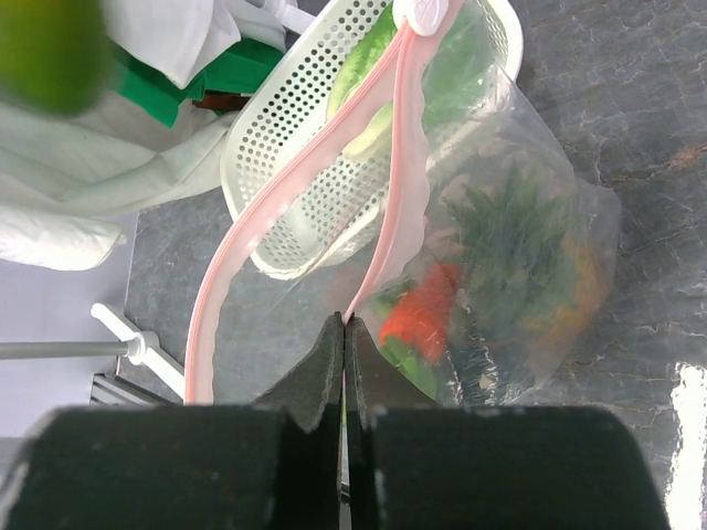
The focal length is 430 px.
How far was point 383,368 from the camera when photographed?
0.098 meters

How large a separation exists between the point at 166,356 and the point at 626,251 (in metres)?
0.663

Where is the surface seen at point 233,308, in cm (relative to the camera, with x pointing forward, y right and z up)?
(63.8, -17.4, -6.3)

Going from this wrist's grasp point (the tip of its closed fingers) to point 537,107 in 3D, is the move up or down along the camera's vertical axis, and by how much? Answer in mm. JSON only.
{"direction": "up", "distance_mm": 175}

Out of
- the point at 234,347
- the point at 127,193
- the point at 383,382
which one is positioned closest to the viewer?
the point at 383,382

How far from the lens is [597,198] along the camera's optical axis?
38.0cm

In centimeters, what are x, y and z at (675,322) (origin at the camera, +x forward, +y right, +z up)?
(33.9, 25.7, -4.5)

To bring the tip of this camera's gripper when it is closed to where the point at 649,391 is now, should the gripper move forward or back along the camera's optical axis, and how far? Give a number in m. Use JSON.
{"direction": "forward", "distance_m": 0.195}

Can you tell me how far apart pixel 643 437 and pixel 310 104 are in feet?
1.642

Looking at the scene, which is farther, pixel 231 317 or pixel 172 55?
pixel 231 317

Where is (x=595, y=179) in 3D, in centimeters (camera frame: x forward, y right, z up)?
(38.2, 21.8, 7.7)

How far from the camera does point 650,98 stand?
14.36 inches

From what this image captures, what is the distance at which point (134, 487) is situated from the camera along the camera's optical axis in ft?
0.100

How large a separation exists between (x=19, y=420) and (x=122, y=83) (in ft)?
2.403

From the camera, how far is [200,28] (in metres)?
0.353

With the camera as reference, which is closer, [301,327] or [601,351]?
[601,351]

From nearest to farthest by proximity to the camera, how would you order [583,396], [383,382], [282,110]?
1. [383,382]
2. [583,396]
3. [282,110]

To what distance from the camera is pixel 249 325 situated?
0.621 meters

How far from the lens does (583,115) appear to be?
0.394 metres

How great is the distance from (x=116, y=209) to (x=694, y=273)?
1.747 ft

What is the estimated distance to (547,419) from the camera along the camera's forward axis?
0.033m

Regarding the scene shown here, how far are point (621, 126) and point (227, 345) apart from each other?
55.6cm

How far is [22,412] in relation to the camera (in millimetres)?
769

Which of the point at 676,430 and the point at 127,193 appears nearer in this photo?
the point at 676,430

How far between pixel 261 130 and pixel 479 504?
22.89 inches

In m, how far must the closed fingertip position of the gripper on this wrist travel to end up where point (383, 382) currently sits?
0.061

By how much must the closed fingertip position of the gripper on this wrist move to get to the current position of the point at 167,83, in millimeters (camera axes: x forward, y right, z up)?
(210, -152, 174)
